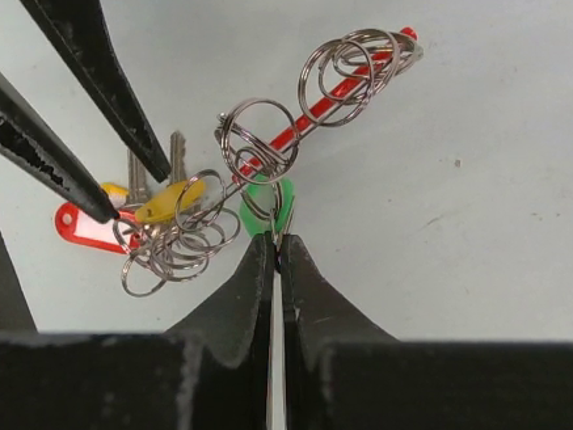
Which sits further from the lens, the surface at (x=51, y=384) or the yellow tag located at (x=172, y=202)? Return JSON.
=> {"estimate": "yellow tag located at (x=172, y=202)"}
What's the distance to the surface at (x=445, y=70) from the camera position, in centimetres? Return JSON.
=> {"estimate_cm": 29.5}
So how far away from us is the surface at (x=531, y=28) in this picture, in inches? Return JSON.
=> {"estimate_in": 11.9}
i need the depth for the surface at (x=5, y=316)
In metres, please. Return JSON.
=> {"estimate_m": 0.271}
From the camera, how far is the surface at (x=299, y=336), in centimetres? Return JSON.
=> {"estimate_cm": 7.8}
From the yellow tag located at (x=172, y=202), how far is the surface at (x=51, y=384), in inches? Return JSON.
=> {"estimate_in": 9.6}
